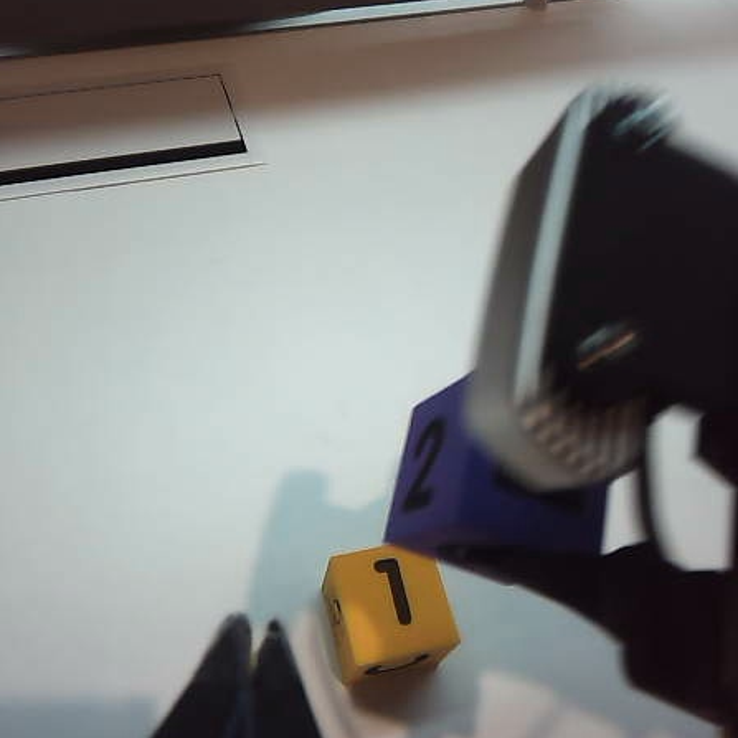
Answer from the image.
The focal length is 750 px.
(1) Question for the scene: gripper goes 7.9 centimeters ahead in its facing direction — is the purple block at <473, 489> still beyond it? (yes/no)
Solution: Yes
(2) Check: the purple block at <473, 489> lies to the left of the end effector? (yes/no)
Solution: No
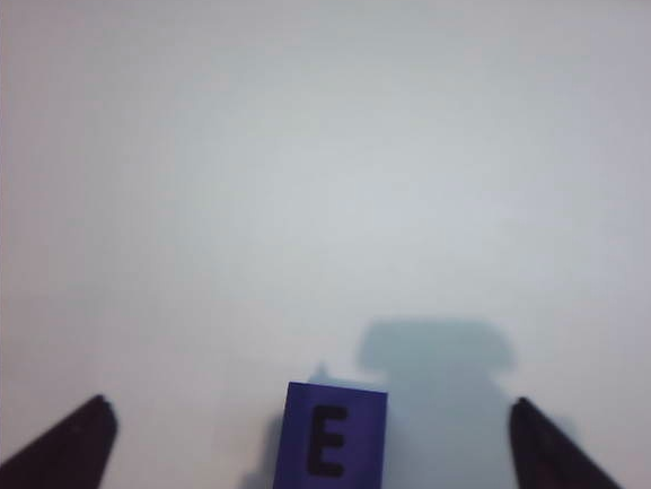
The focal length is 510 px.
(3) Question for the scene: gripper goes 7 centimeters ahead in its facing direction — is the purple block at <332, 439> still beyond it? (yes/no)
Solution: Yes
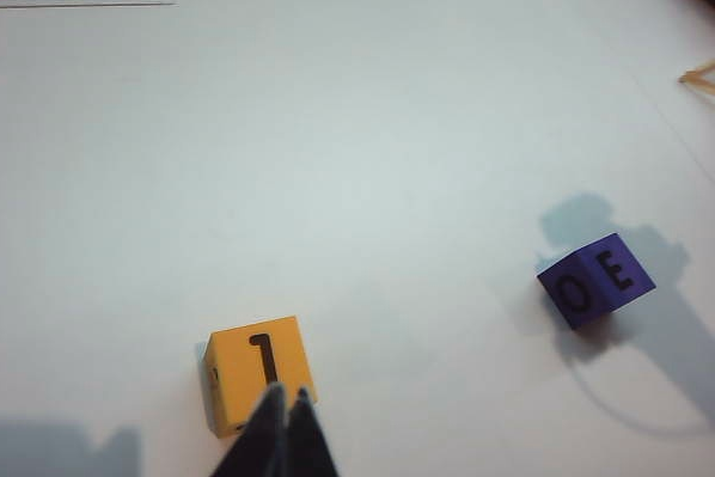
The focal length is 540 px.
(4) Question for the scene: gripper goes 15 centimeters ahead in its facing direction — is the purple block at <596, 280> still beyond it? (yes/no)
Solution: Yes
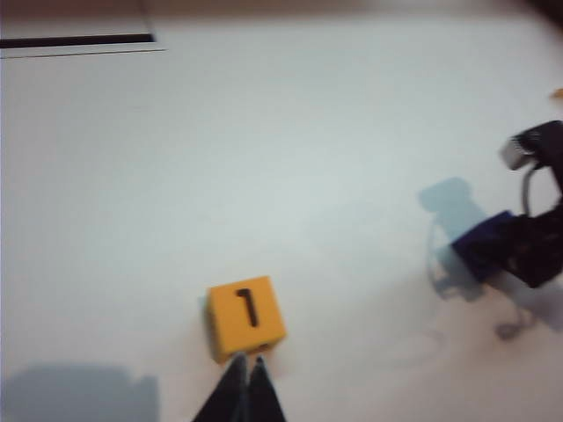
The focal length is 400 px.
(5) Question for the scene: gripper goes 66 centimeters ahead in its facing direction — is the purple block at <483, 247> still beyond it? (yes/no)
Solution: No
